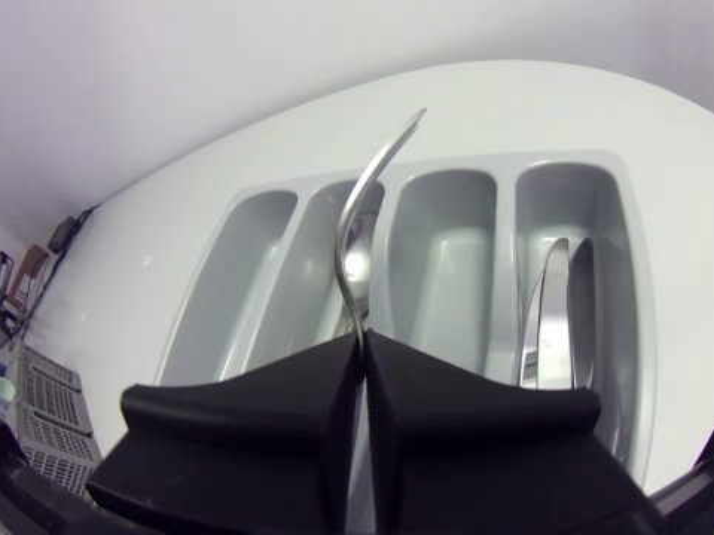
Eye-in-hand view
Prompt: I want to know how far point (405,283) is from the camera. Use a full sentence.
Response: The distance between the lens and point (405,283) is 18.1 centimetres.

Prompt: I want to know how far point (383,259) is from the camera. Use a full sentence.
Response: The distance between the lens and point (383,259) is 17.1 centimetres.

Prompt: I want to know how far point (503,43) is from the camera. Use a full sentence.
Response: The distance between the lens and point (503,43) is 33.1 centimetres.

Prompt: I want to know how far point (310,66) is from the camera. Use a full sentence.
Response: The distance between the lens and point (310,66) is 42.4 centimetres.

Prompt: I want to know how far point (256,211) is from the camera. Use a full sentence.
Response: The distance between the lens and point (256,211) is 27.0 centimetres.

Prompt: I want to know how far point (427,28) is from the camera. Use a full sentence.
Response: The distance between the lens and point (427,28) is 34.2 centimetres.

